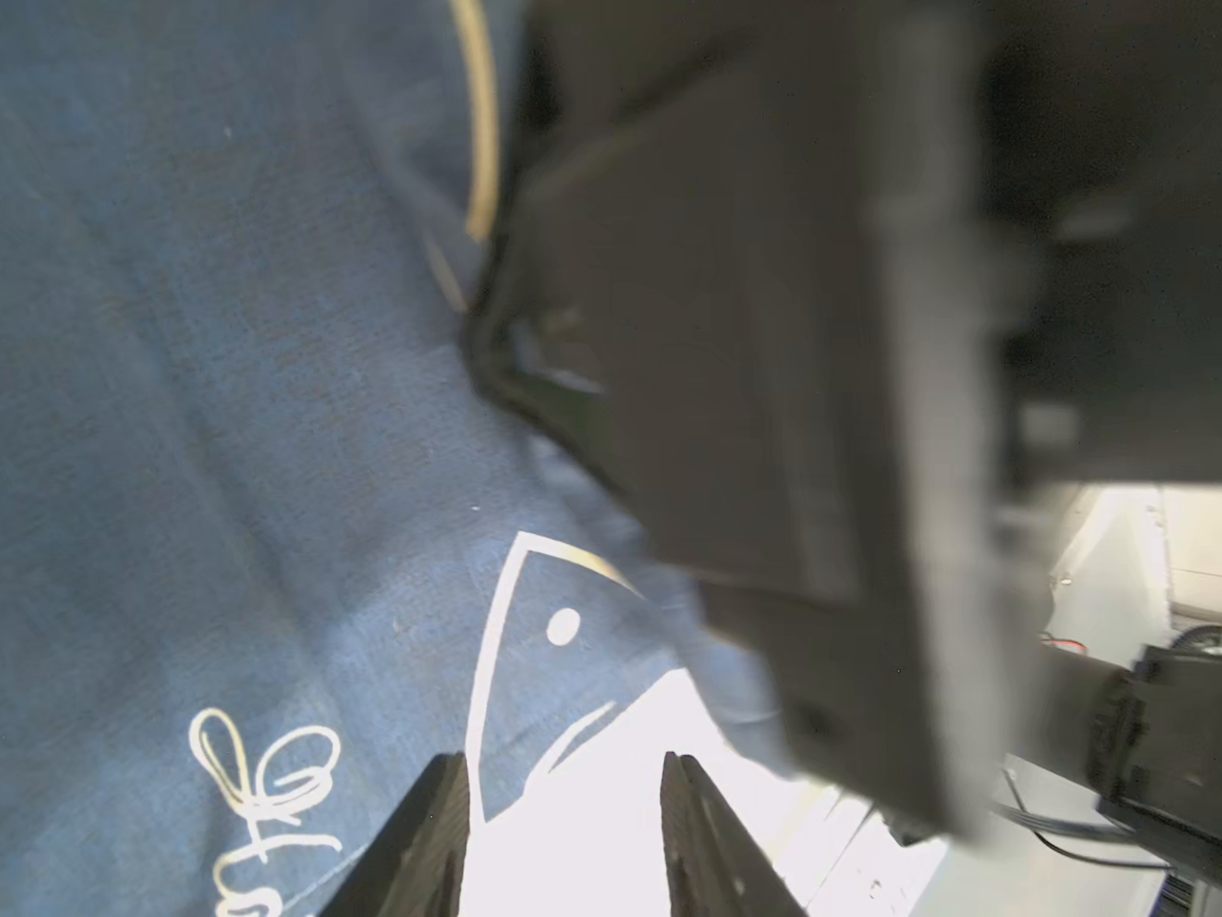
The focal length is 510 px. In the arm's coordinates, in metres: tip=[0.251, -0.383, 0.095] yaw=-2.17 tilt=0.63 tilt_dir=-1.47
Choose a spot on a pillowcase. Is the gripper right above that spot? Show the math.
Pillowcase: at (94, 399)
Going straight down, the gripper lands at: (458, 626)
Offset right in the image ≈ -0.082 m
Offset up in the image ≈ 0.064 m
Image right, in the arm's axes = (cos(yaw), sin(yaw)) = (cos(-2.17), sin(-2.17)) = (-0.564, -0.826)
Image up, in the arm's axes = (-sin(yaw), cos(yaw)) = (0.826, -0.564)
Move = offset right × image right + offset up × image up = -0.082 × (-0.564, -0.826) + 0.064 × (0.826, -0.564) = (0.099, 0.032) m
Goal = tip + move = (0.251, -0.383) + (0.099, 0.032) = (0.350, -0.351) m
Distance to move = √(0.099² + 0.032²) = 0.104 m
Lined up (within 0.02 m)? 0.104 ≥ 0.02, so no
